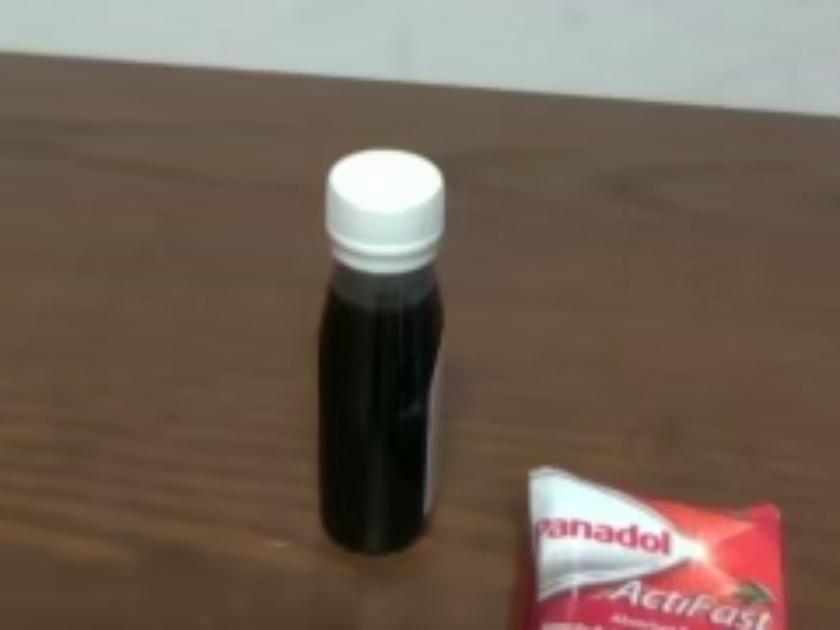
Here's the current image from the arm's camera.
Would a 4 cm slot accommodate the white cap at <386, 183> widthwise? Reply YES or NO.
YES.
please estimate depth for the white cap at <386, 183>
Around 28.1 cm.
